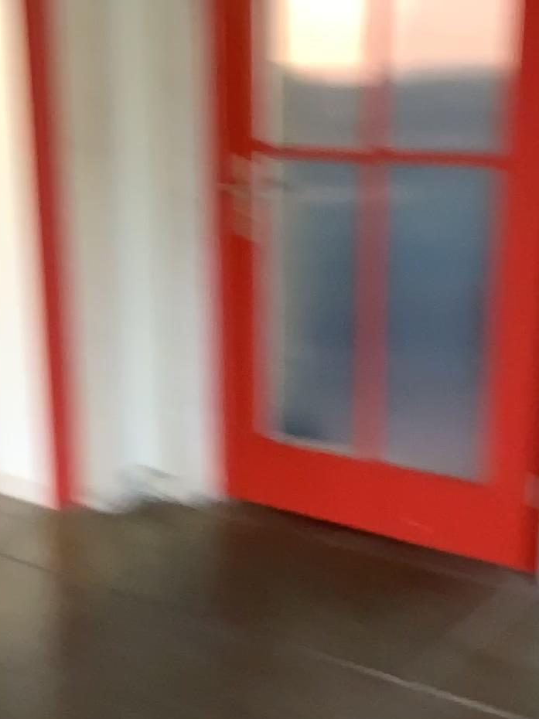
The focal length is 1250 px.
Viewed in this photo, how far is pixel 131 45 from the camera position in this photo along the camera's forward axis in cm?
360

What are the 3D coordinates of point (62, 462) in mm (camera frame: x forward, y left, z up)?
(3891, 652, -324)

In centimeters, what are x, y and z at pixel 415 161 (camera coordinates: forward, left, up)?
(335, -39, 53)

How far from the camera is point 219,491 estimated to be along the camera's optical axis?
3.95 meters

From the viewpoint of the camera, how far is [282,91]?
141 inches

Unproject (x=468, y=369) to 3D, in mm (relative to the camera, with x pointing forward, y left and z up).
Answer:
(3432, -544, -29)

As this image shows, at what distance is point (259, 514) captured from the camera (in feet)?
12.7

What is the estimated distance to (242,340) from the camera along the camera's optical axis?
3.79 meters

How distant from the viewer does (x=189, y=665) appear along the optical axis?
2.92 meters

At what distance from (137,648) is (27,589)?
18.7 inches

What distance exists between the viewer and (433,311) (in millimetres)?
3445

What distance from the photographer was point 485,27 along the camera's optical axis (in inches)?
125

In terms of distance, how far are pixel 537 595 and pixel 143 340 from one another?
4.59 ft

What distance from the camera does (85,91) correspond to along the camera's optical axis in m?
3.59
